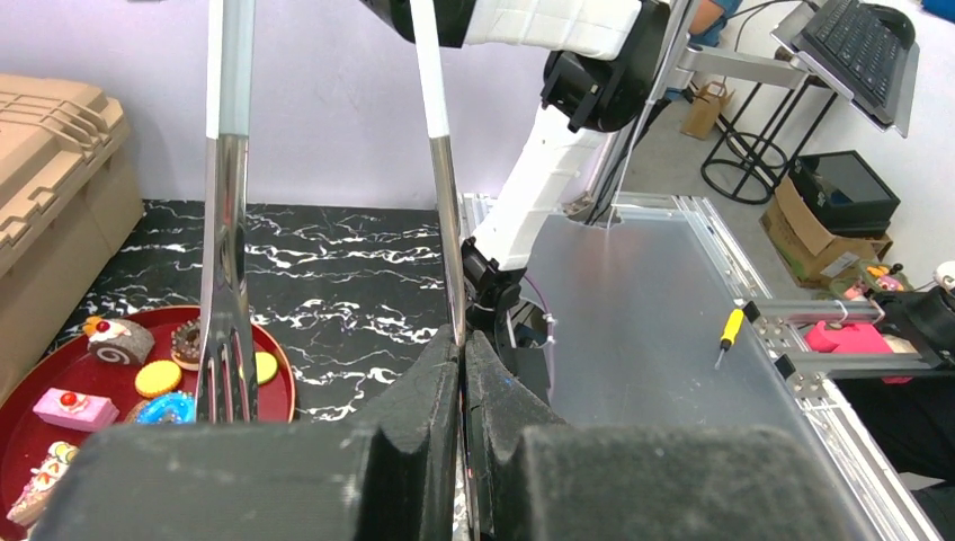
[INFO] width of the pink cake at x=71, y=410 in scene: 3.8 cm
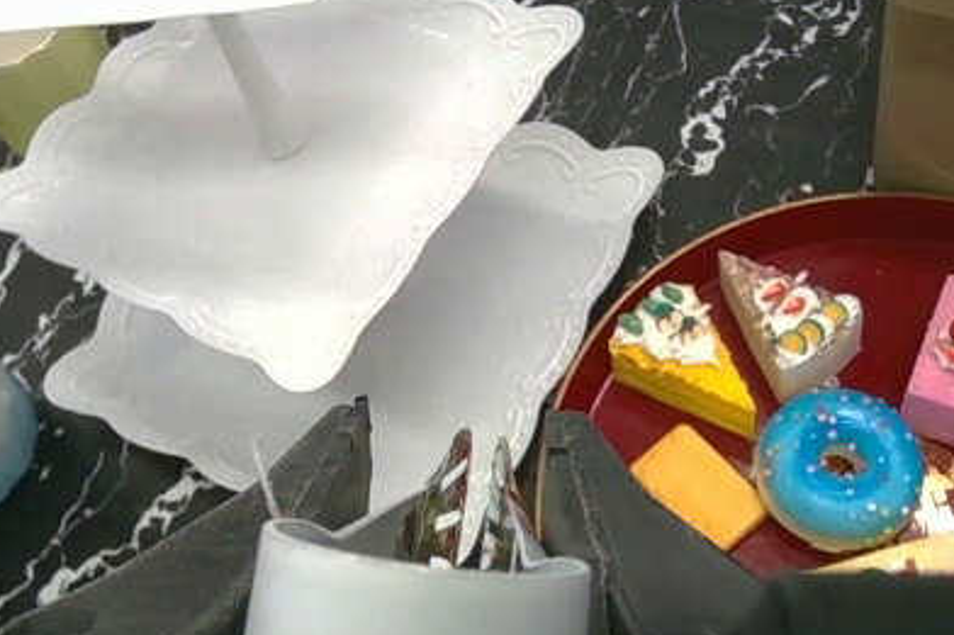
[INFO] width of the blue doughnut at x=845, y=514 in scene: 6.6 cm
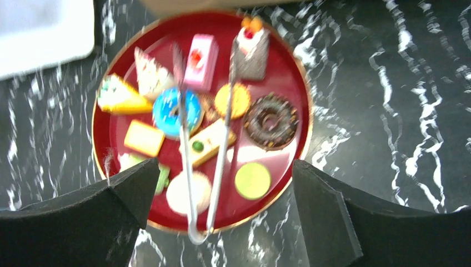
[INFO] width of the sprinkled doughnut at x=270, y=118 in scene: 6.3 cm
